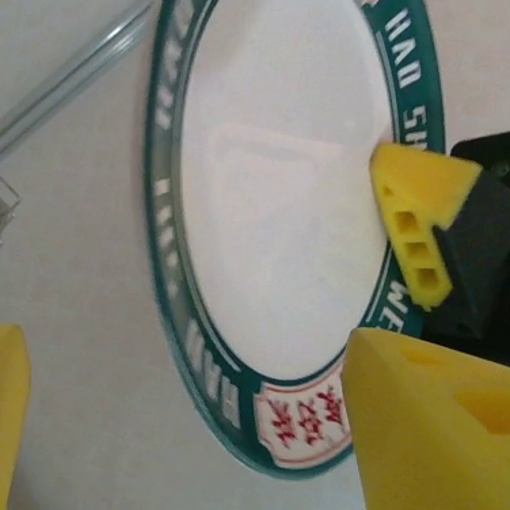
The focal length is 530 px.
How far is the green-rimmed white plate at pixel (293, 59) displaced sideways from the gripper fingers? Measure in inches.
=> 1.3 in right, approximately.
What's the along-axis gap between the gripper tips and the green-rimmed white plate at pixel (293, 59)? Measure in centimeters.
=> Still 10.2 cm.
